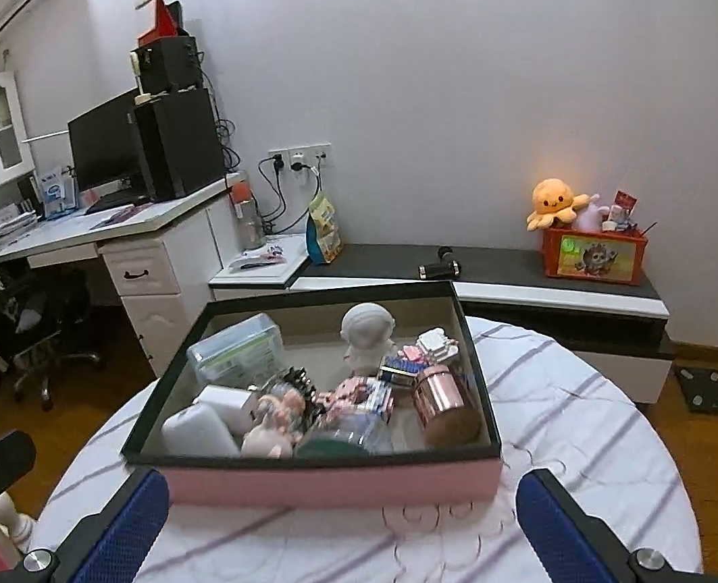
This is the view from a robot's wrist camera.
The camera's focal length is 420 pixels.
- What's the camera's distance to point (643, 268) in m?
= 1.27
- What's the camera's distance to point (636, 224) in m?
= 1.13
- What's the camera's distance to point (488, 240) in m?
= 1.42
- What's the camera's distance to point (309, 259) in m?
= 1.44
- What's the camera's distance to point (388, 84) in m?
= 1.27
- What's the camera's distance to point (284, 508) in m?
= 0.27
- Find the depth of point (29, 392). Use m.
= 1.62
